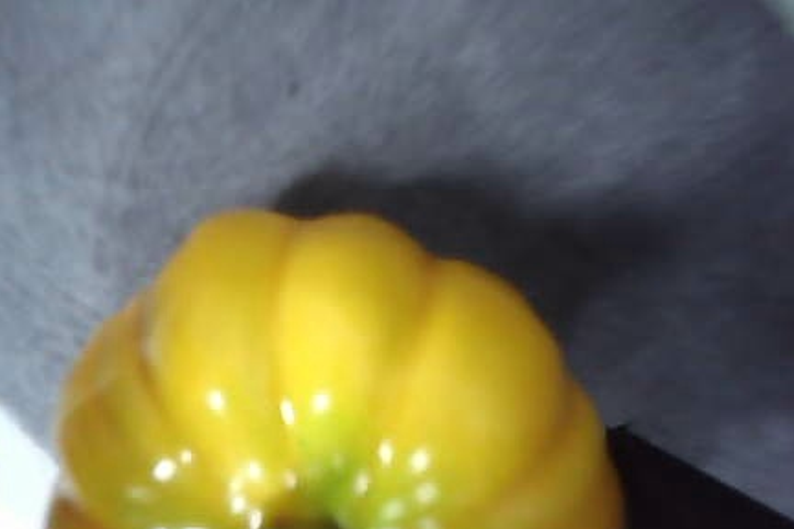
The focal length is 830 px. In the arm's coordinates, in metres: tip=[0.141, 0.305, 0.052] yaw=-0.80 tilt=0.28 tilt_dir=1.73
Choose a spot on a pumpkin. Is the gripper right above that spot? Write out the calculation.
Pumpkin: at (335, 449)
Going straight down, the gripper lands at: (300, 458)
Offset right in the image: about 0.010 m
Offset up in the image: about 0.014 m
Image right, in the arm's axes = (cos(yaw), sin(yaw)) = (cos(-0.80), sin(-0.80)) = (0.697, -0.717)
Image up, in the arm's axes = (-sin(yaw), cos(yaw)) = (0.717, 0.697)
Move = offset right * image right + offset up * image up = 0.010 * (0.697, -0.717) + 0.014 * (0.717, 0.697) = (0.017, 0.003) m
New position = tip + move = (0.141, 0.305) + (0.017, 0.003) = (0.158, 0.308) m
Distance to move = sqrt(0.017^2 + 0.003^2) = 0.017 m
Lined up (within 0.02 m)? 0.017 < 0.02, so yes
